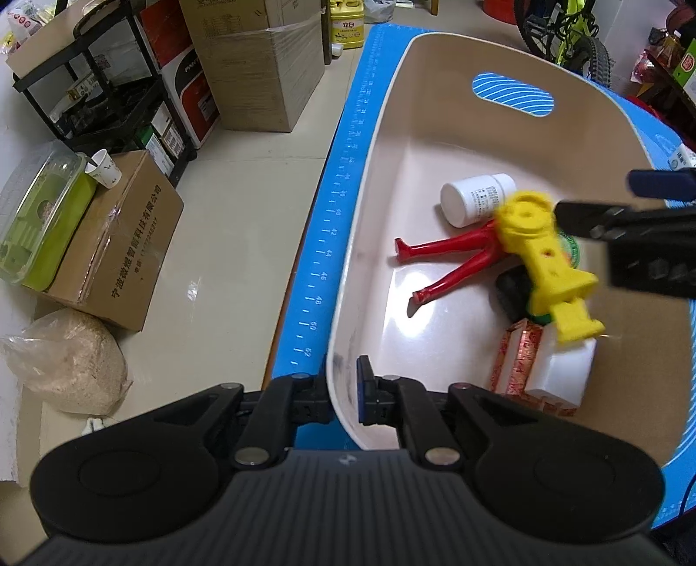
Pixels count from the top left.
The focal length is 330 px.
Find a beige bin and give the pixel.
(383, 130)
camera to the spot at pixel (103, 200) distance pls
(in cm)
57.2 cm.
